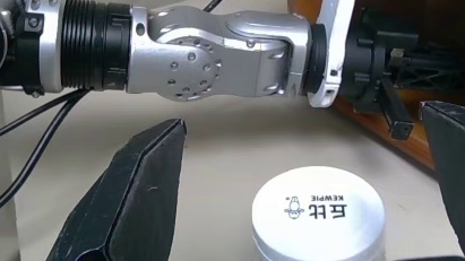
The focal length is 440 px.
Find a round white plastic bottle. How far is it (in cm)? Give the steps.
Pixel: (318, 217)
Endpoints: (253, 233), (384, 223)
Size in the image = √((384 − 253)² + (233 − 223)²) = 131 px
Actual size ≈ 4.9 cm
Depth = focal length × actual size / size in the image = 440 × 4.9 / 131 = 16.5 cm
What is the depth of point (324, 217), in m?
0.170
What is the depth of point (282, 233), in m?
0.166
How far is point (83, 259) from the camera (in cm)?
6.5
